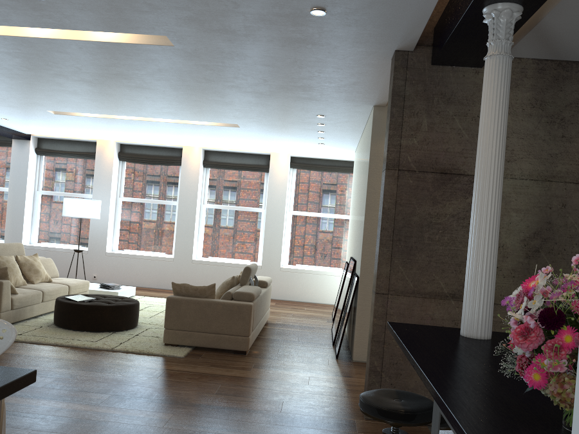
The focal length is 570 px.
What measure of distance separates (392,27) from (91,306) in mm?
4875

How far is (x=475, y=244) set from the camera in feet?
11.0

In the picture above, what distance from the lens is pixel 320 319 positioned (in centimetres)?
953

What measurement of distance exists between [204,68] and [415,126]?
7.43 ft

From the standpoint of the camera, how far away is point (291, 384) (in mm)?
5416

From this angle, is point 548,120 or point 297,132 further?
point 297,132

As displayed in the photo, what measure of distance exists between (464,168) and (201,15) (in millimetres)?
2348

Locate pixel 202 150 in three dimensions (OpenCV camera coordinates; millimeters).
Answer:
(-1822, -1383, 11939)

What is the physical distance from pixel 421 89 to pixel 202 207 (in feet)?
26.7

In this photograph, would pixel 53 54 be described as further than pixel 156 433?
Yes

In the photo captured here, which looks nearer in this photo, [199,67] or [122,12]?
[122,12]

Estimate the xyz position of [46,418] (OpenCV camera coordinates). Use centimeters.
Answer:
(-173, 143, 402)

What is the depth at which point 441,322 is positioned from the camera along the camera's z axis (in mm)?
4567

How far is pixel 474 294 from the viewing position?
11.0ft

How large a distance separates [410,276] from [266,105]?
11.3ft

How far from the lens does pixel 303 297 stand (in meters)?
11.7

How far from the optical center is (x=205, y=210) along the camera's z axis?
12165 mm

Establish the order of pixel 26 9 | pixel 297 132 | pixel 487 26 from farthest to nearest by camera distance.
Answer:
pixel 297 132, pixel 26 9, pixel 487 26

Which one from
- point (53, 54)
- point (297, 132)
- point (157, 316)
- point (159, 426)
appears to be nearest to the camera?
point (159, 426)

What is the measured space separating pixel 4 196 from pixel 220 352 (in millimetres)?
8269

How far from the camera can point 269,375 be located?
5.68 metres

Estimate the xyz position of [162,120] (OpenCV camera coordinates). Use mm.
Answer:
(-2007, -1523, 9030)

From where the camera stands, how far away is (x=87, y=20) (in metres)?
4.55
